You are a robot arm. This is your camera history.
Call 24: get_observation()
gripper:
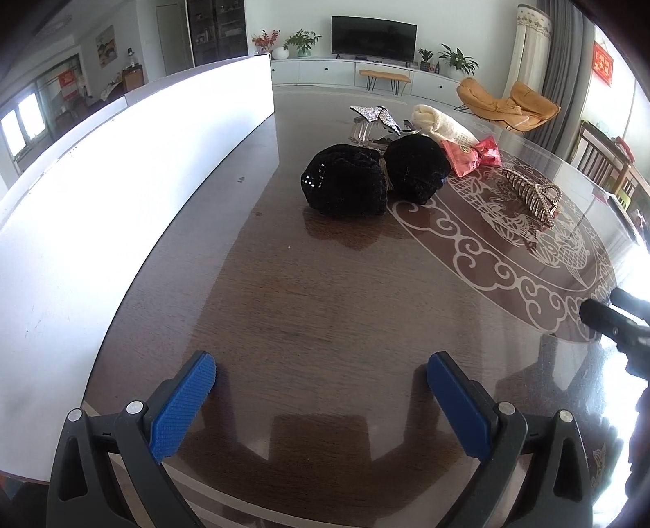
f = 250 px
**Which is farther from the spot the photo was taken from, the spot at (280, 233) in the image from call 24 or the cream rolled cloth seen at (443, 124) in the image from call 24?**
cream rolled cloth seen at (443, 124) in the image from call 24

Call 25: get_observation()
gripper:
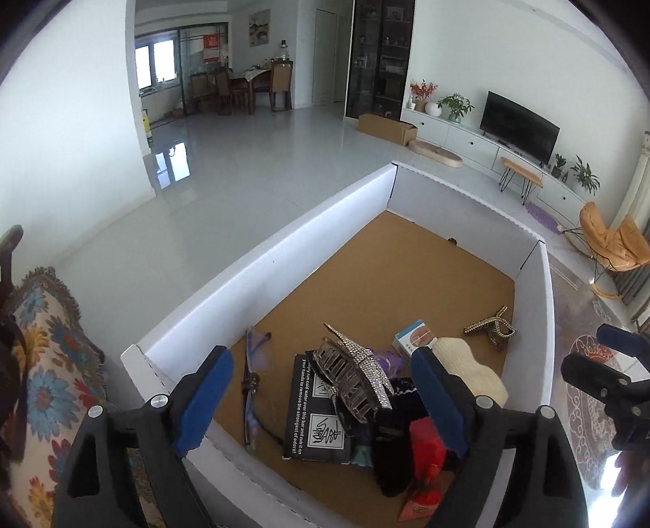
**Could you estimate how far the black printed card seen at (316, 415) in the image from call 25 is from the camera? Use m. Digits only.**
0.179

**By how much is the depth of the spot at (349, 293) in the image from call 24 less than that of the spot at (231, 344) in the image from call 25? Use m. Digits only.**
0.109

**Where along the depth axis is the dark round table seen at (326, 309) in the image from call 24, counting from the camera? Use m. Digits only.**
0.132

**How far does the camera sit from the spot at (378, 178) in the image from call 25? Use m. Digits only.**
0.355

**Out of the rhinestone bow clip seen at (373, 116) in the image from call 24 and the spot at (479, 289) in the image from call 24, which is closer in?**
spot at (479, 289) in the image from call 24

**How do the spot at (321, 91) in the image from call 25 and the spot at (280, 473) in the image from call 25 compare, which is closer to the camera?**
spot at (280, 473) in the image from call 25

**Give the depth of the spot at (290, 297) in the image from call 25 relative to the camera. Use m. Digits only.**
0.302

